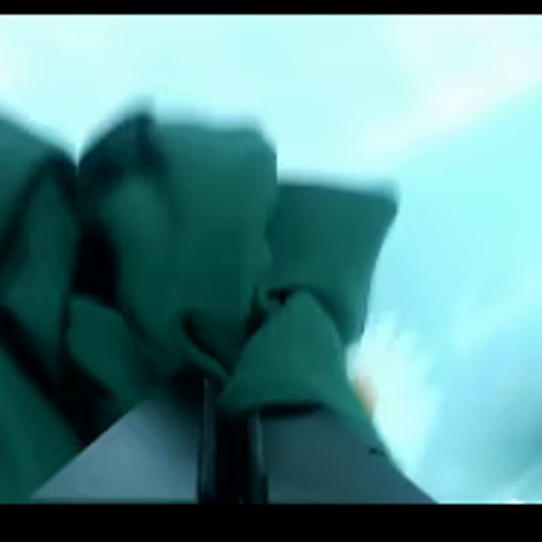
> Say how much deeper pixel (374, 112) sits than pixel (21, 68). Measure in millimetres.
Roughly 71 mm farther from the camera.
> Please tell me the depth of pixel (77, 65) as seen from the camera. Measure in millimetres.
Roughly 463 mm from the viewpoint.
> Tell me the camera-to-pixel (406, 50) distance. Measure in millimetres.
Depth: 548 mm.
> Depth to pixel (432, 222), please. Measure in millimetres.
About 509 mm.
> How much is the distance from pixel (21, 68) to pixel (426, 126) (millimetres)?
The distance is about 292 mm.
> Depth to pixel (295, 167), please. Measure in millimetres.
The depth is 490 mm.
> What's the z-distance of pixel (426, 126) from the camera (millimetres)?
The camera is 532 mm from pixel (426, 126).
